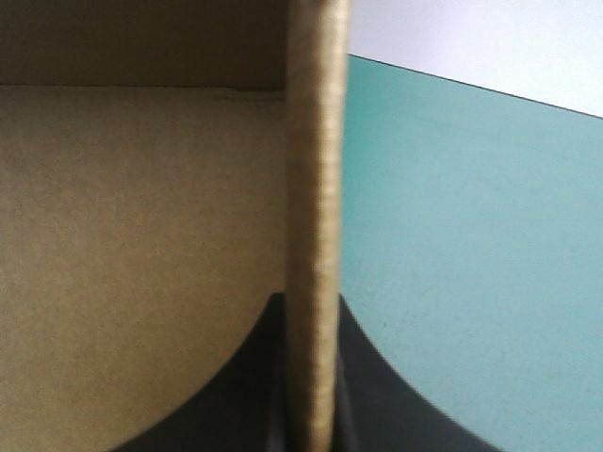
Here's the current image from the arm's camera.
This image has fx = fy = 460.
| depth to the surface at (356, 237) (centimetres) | 38.9 |
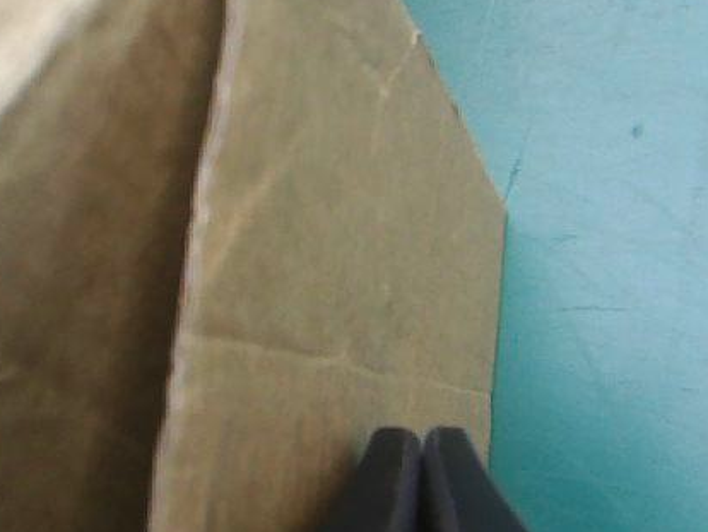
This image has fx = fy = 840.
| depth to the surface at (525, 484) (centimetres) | 23.6 |
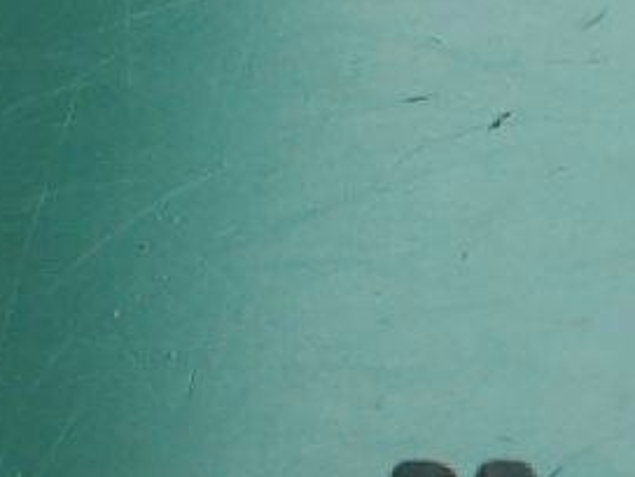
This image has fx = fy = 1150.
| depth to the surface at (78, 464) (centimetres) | 22.2 |
